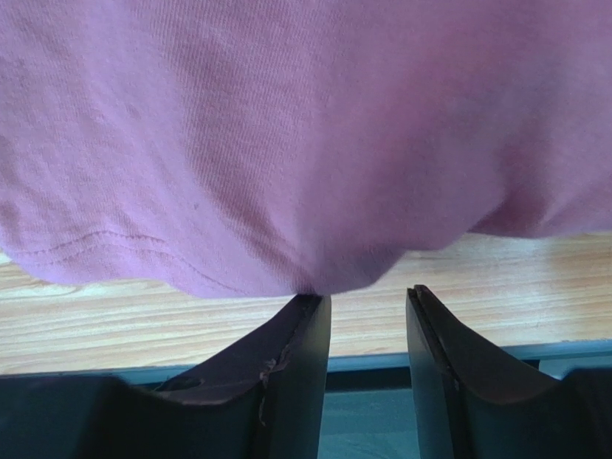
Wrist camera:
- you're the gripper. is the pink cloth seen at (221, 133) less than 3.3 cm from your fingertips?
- No
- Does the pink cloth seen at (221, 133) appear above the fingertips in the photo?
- Yes
